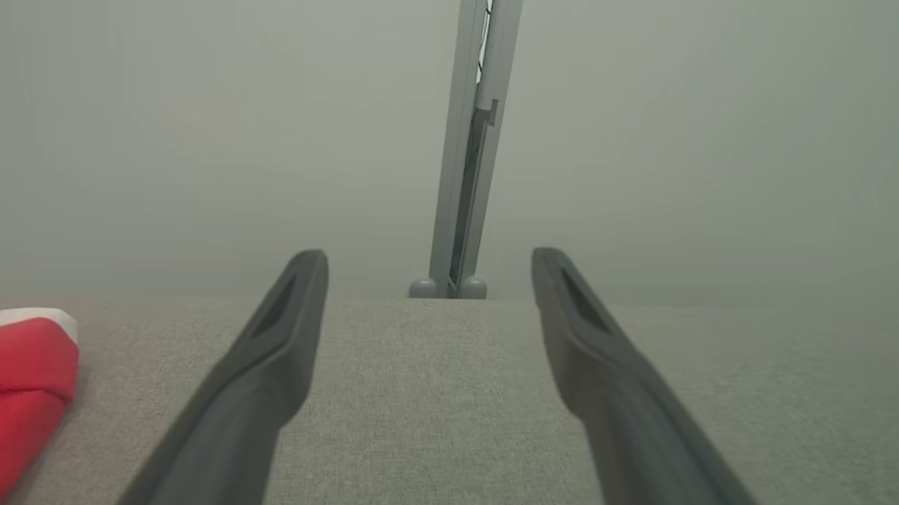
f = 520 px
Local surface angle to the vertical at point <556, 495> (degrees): 90
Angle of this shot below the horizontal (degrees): 22
